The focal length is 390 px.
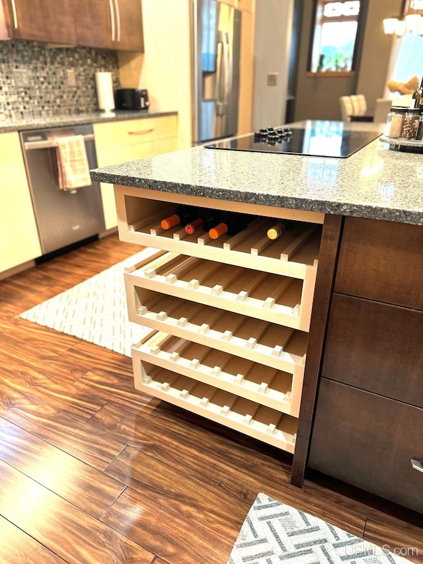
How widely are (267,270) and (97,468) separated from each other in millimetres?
822

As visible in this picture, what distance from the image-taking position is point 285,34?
423 cm

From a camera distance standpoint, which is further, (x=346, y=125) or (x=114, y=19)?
(x=114, y=19)

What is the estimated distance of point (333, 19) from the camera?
608 centimetres

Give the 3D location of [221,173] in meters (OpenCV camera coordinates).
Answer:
(0.03, -0.29, 1.05)

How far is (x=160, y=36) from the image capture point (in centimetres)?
322

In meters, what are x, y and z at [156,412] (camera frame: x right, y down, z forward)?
(-0.20, 0.48, 1.44)

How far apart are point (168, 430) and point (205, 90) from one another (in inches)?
118

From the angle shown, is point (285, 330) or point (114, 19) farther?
point (114, 19)

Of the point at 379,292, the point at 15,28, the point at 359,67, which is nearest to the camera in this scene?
the point at 379,292

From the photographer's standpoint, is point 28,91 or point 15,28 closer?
point 15,28

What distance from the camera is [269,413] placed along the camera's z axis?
4.12ft

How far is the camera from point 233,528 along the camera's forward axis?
105 centimetres

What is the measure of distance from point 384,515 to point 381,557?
128 millimetres

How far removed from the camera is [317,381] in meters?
1.00

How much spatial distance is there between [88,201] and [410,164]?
7.30 ft

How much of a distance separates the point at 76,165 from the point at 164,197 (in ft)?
5.73

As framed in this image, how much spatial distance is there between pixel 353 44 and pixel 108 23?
4.73 metres

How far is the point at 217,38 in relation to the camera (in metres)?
3.35

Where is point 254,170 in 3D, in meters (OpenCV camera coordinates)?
(0.12, -0.31, 1.09)

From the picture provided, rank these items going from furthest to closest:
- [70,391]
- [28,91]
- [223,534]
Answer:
[28,91] > [70,391] > [223,534]

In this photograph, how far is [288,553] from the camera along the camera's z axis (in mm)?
996

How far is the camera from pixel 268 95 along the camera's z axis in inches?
176
